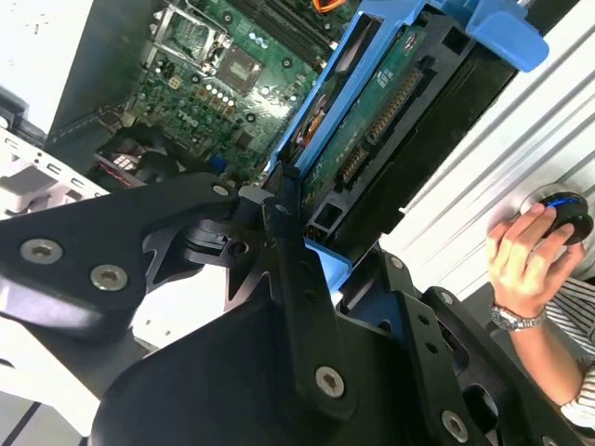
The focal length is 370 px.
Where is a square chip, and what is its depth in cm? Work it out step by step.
Pixel: (240, 70)
Opposite edges: (223, 59), (256, 82)
Apparent size = √((256 − 223)² + (82 − 59)²) = 40 px
Physical size ≈ 4.3 cm
Distance from the camera = focal length × physical size / apparent size = 370 × 4.3 / 40 = 39.8 cm
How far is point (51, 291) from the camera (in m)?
0.061
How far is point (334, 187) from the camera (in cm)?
12.1
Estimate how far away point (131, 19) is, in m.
0.325
